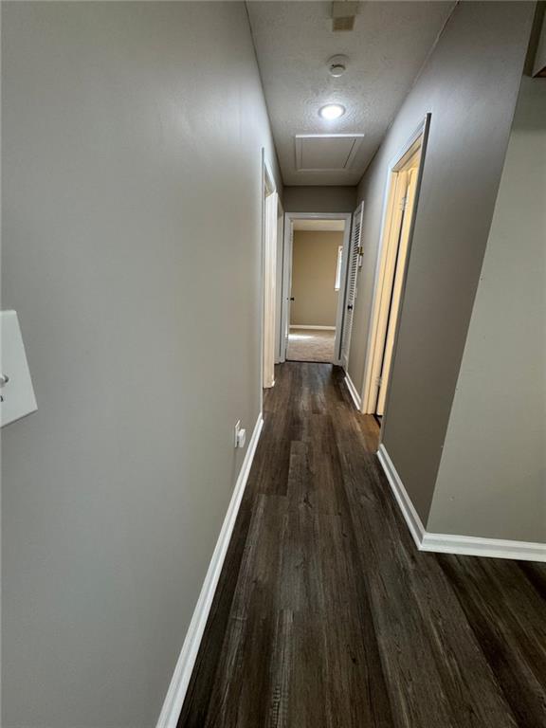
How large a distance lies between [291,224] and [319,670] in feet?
14.0

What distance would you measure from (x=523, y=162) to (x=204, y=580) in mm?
1905

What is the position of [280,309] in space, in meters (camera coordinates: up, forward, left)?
(0.79, 4.12, -0.10)

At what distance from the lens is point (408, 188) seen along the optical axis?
2271 mm

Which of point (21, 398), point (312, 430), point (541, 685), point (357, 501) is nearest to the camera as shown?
point (21, 398)

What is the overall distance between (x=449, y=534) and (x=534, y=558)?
0.41 metres

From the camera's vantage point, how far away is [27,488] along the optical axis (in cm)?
36

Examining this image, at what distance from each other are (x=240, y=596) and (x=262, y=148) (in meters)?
2.54

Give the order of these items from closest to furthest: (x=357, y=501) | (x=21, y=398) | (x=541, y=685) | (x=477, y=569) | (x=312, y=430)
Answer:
(x=21, y=398) → (x=541, y=685) → (x=477, y=569) → (x=357, y=501) → (x=312, y=430)

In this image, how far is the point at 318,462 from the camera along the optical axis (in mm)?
2074

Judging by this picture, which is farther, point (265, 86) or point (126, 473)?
point (265, 86)

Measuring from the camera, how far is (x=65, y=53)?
0.38 m

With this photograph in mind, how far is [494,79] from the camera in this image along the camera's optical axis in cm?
105

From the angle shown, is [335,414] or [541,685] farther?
[335,414]

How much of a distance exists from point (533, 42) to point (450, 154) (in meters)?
0.46

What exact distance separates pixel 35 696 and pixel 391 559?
1.40 m

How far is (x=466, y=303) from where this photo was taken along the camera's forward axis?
1.17 metres

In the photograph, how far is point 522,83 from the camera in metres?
0.93

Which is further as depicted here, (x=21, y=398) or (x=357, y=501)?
(x=357, y=501)

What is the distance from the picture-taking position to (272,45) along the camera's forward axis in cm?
155

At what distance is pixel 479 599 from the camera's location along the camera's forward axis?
3.94 ft

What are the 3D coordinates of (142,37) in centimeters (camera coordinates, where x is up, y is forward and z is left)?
(62, 54, 25)

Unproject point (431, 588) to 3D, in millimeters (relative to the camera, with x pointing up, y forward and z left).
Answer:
(-975, 1238, -691)
